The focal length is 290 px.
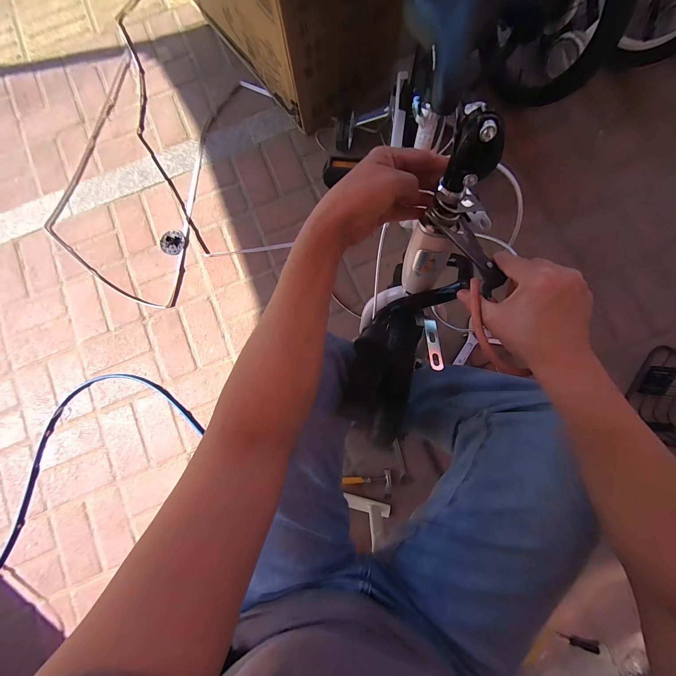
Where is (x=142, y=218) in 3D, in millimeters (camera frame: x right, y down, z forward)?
(-581, -355, 855)

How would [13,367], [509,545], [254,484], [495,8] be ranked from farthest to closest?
[13,367] → [495,8] → [509,545] → [254,484]

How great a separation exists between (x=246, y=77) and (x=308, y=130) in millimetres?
262

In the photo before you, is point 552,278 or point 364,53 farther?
point 364,53

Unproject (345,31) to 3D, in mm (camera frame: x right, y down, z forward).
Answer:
(17, -714, 669)

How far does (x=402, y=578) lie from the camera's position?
36.8cm

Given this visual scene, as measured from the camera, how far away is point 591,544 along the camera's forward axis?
290 millimetres

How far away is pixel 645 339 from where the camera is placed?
754 mm

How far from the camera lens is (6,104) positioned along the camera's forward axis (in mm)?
847

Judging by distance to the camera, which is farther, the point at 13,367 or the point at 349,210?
the point at 13,367

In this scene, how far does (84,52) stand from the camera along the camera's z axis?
0.885 meters

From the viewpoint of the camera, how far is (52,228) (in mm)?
832

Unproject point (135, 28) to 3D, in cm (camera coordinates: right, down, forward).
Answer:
(-63.1, -96.6, 89.6)

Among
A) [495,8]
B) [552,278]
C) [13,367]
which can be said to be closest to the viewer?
[552,278]

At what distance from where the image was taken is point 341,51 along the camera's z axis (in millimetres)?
705

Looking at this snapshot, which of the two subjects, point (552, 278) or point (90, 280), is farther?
point (90, 280)

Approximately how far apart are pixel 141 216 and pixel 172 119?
317 millimetres

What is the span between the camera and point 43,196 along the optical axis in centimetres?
85.4

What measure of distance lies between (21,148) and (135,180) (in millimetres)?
336

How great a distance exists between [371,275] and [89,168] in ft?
2.960

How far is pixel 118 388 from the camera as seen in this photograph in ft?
2.685

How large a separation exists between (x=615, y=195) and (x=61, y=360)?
5.173 feet

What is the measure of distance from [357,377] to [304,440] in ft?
0.309
